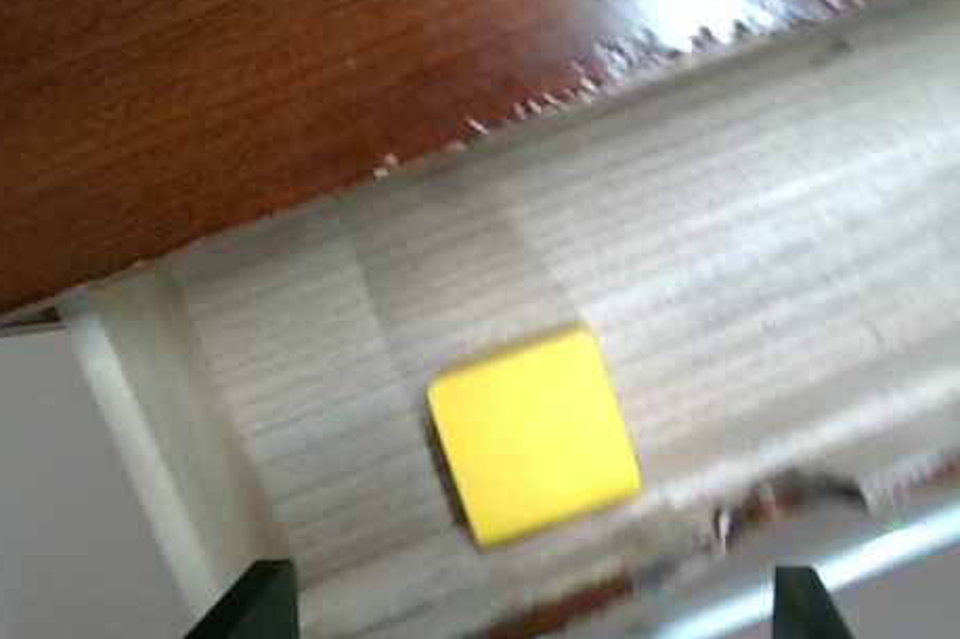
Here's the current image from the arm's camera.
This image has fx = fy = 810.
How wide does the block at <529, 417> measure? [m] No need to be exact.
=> 0.05 m.
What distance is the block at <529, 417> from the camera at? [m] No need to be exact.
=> 0.22 m.
